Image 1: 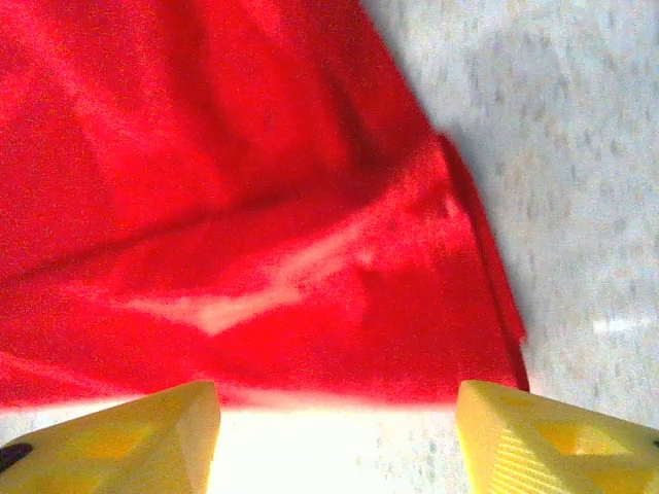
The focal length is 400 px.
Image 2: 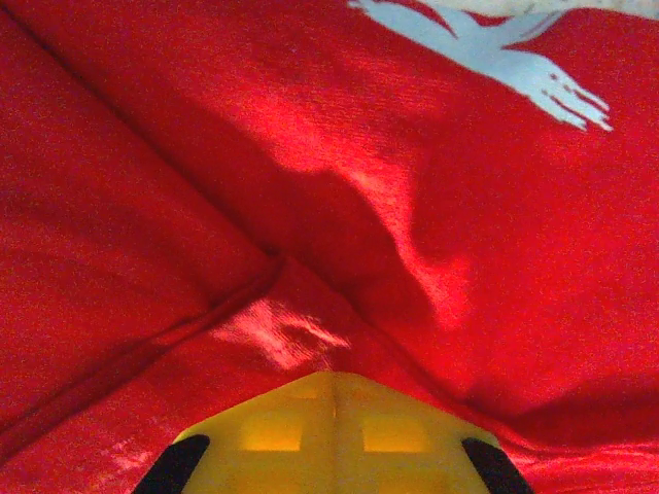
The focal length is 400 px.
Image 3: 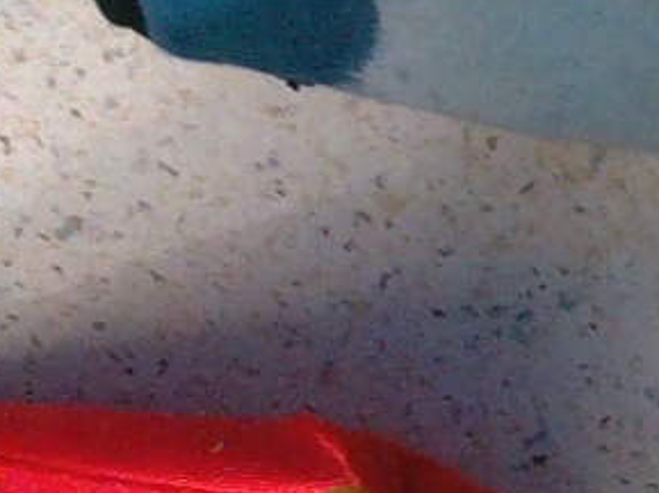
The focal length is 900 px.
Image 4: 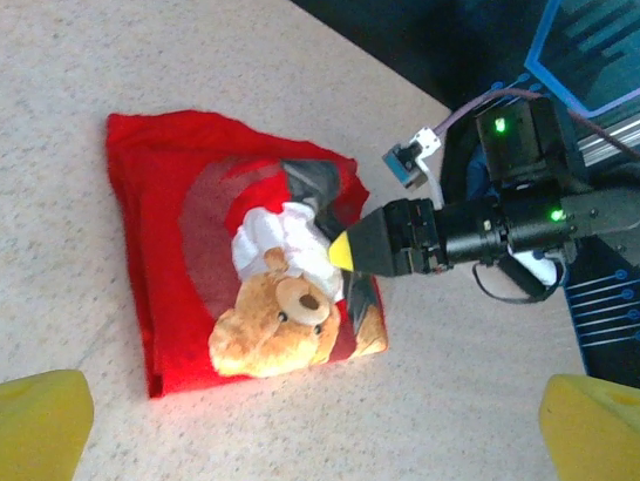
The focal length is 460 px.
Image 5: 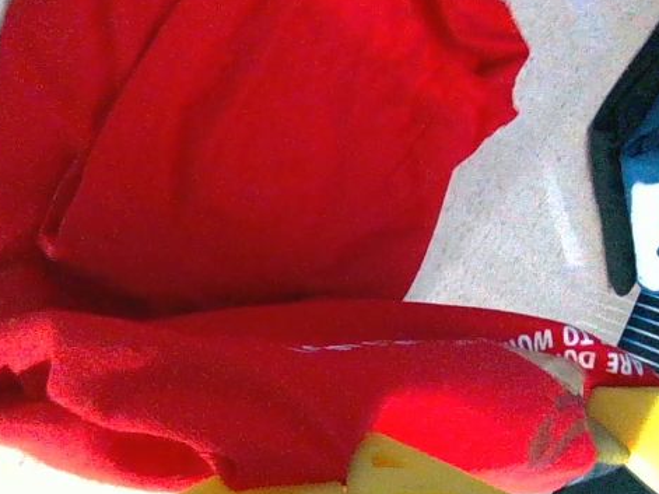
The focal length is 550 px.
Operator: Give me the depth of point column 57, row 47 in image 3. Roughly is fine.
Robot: About 17 centimeters
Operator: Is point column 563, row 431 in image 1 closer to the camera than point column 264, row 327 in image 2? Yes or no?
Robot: Yes
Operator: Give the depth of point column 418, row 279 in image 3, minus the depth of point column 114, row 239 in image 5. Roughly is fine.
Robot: -5 centimeters
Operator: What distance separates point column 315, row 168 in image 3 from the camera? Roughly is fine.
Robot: About 16 centimeters
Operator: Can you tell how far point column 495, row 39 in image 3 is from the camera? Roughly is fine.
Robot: About 9 centimeters
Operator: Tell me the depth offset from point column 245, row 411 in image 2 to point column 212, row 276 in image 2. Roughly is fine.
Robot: About 2 centimeters
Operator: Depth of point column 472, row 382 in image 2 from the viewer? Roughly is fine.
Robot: About 12 centimeters
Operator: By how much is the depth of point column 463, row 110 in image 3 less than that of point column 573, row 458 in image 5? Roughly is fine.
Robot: 6 centimeters
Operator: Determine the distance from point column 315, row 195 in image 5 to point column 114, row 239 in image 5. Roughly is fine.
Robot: About 10 centimeters
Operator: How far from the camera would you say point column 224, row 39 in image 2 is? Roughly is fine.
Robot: About 7 centimeters
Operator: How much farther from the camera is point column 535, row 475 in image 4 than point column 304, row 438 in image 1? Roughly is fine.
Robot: 36 centimeters
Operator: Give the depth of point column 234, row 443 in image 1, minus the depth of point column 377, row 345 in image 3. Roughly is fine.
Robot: 9 centimeters
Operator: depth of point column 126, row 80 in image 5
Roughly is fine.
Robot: About 21 centimeters
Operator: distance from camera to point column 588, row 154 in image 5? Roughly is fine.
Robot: About 51 centimeters
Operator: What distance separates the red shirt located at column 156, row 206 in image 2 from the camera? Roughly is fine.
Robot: About 9 centimeters
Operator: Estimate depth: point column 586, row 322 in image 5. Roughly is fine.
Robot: About 64 centimeters
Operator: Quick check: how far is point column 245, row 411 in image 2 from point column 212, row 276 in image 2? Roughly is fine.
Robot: About 3 centimeters
